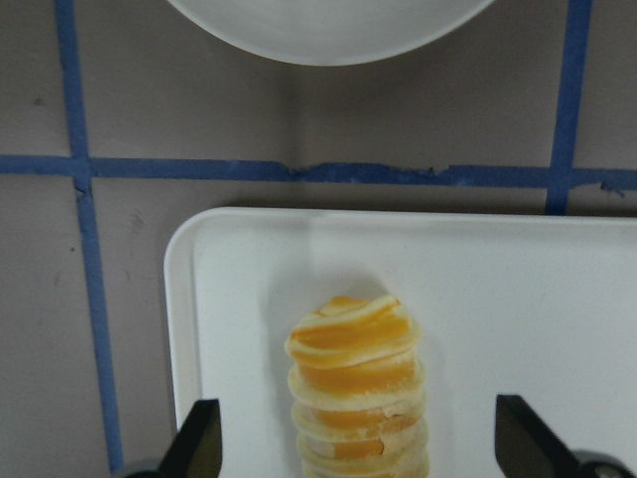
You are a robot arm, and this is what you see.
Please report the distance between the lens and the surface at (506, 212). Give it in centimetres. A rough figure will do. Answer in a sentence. The distance between the lens and the surface at (506, 212) is 22 centimeters.
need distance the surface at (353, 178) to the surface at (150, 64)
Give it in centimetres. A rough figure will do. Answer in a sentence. Taking depth into account, the surface at (353, 178) and the surface at (150, 64) are 11 centimeters apart.
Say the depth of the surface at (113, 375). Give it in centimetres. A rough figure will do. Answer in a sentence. The camera is separated from the surface at (113, 375) by 27 centimeters.
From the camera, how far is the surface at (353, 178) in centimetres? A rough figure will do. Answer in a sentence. The camera depth at the surface at (353, 178) is 22 centimeters.
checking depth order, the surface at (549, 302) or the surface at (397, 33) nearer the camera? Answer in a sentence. Checking the surface at (549, 302) against the surface at (397, 33), the one with less depth is the surface at (397, 33).
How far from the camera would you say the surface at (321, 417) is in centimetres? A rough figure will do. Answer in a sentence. The depth of the surface at (321, 417) is 21 centimeters.
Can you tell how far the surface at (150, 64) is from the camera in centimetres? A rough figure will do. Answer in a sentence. The distance between the lens and the surface at (150, 64) is 22 centimeters.
